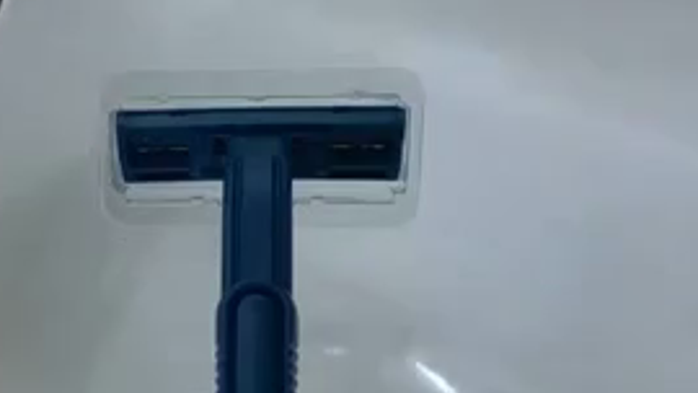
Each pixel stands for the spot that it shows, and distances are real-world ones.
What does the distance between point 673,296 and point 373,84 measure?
77 millimetres

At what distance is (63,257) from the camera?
0.632 feet

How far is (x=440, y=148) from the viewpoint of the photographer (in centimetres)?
19.6

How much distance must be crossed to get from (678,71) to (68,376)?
0.484ft

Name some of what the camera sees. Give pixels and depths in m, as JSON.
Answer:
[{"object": "bin floor", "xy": [686, 290], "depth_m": 0.181}, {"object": "blue razor", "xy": [252, 267], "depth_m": 0.102}]

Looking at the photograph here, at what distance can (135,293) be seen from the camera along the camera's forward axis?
19.1 centimetres

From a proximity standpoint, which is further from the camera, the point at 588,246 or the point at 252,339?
the point at 588,246

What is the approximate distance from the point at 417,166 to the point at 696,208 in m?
0.055

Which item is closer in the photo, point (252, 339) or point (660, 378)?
point (252, 339)

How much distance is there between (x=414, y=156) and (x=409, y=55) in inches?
0.95

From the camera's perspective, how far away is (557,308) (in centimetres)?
18.3

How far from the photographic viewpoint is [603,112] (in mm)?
194

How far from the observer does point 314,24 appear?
20.7cm

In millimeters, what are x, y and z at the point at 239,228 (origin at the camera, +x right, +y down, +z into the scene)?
(-14, 4, 105)

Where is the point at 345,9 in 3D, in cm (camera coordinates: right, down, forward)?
(-0.2, -4.4, 20.7)

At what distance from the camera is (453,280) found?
0.187m

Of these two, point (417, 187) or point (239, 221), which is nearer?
point (239, 221)

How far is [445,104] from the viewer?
19.9cm
